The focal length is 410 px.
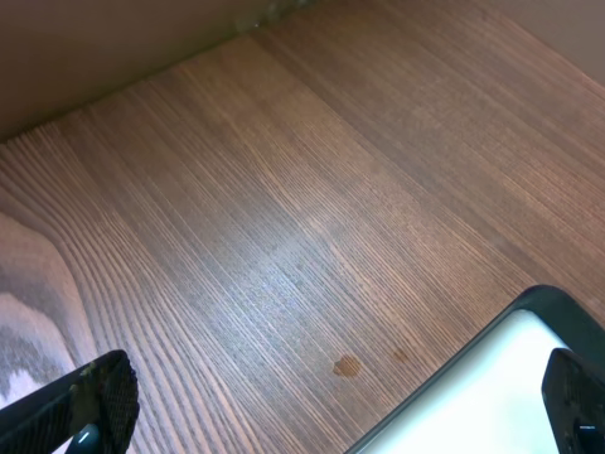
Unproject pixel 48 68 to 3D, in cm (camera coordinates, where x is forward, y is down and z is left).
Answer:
(39.1, -14.4, 22.9)

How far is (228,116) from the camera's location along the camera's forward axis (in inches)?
16.44

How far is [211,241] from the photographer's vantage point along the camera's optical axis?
0.353 metres

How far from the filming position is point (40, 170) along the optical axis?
39.3 centimetres

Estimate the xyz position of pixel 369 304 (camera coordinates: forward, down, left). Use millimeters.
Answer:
(324, 62, -54)

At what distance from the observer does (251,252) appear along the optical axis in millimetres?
348

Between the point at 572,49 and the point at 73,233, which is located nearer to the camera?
the point at 73,233

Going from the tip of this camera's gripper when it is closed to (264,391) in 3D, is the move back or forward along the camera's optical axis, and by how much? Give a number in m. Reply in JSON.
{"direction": "forward", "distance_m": 0.202}

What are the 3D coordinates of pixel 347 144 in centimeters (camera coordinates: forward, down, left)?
(39.9, -8.1, -4.4)

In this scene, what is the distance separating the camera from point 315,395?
0.294 m

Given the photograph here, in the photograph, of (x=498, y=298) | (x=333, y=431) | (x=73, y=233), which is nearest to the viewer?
(x=333, y=431)

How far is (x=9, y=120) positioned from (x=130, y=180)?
0.130 m

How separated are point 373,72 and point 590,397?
1.391 feet

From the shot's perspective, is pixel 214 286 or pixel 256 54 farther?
pixel 256 54

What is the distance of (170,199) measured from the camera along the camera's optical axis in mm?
374

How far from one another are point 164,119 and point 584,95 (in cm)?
45.1

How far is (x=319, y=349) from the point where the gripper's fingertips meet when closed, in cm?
22.2

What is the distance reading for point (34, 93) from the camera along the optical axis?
0.399 m

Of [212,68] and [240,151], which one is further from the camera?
[212,68]

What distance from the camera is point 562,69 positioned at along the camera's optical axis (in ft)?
1.458

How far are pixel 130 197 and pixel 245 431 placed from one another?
8.73 inches

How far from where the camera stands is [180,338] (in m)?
0.317

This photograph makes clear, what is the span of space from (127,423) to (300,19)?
0.488m

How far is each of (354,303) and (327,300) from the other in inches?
0.87

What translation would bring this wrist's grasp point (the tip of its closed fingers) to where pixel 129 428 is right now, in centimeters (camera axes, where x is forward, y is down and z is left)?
(0.3, 1.3, 4.8)

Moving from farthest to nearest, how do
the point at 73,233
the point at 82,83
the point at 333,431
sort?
1. the point at 82,83
2. the point at 73,233
3. the point at 333,431

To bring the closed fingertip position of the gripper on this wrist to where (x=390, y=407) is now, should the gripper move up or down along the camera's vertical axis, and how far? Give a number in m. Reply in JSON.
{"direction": "down", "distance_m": 0.096}
